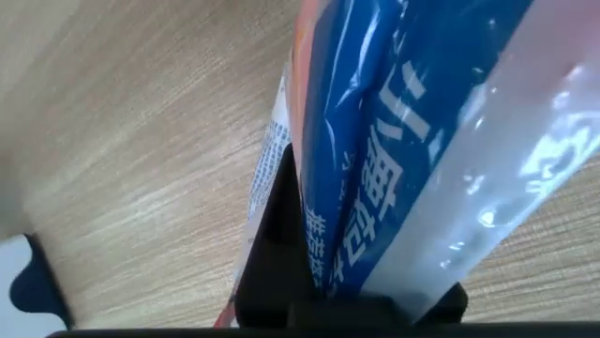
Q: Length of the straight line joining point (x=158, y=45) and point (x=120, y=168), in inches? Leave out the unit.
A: 4.0
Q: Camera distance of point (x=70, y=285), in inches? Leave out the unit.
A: 11.2
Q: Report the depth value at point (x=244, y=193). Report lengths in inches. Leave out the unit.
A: 8.0
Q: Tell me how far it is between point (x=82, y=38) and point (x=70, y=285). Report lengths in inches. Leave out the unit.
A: 8.7
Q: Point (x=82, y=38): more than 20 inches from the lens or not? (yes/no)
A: No.
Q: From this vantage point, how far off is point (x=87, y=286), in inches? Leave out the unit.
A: 10.8
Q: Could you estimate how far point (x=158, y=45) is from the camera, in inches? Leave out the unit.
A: 8.6
